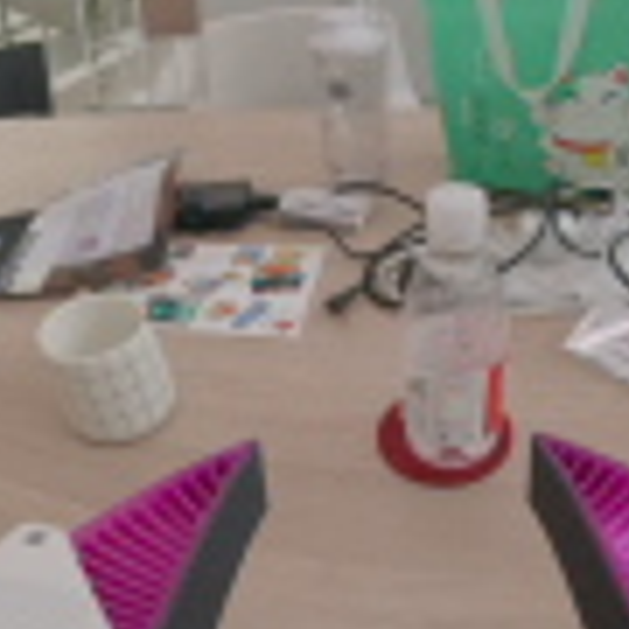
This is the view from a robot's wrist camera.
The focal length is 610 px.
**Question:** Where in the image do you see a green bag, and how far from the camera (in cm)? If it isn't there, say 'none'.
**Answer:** (x=576, y=80), 56 cm

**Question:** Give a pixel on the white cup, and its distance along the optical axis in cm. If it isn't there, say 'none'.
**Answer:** (x=108, y=359), 38 cm

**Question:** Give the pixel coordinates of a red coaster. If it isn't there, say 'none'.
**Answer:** (x=443, y=471)

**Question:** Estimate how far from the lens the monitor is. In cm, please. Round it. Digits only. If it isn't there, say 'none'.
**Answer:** none

